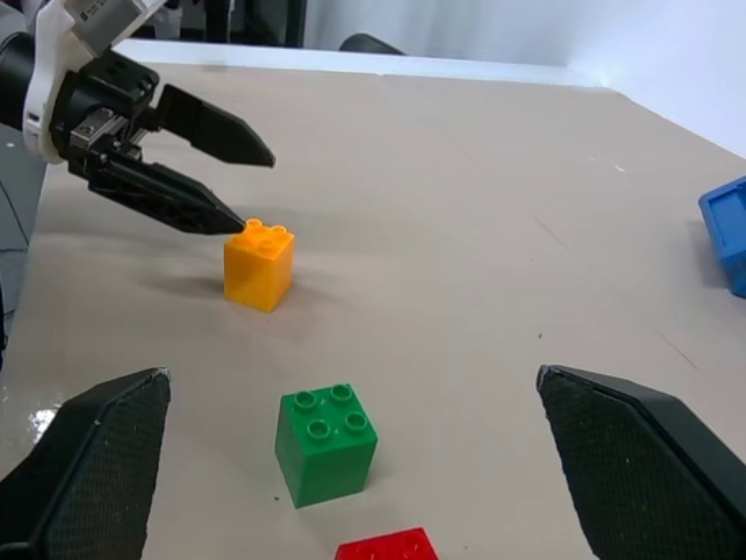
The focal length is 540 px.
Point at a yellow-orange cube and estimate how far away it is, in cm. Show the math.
Pixel: (258, 254)
Opposite edges: (258, 220), (258, 309)
Apparent size = 309 − 220 = 89 px
True size ≈ 4.8 cm
Distance = focal length × true size / apparent size = 540 × 4.8 / 89 = 29.1 cm
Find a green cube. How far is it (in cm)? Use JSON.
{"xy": [328, 438], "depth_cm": 19.6}
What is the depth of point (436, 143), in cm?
52.9
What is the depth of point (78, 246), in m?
0.326
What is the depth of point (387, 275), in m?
0.340
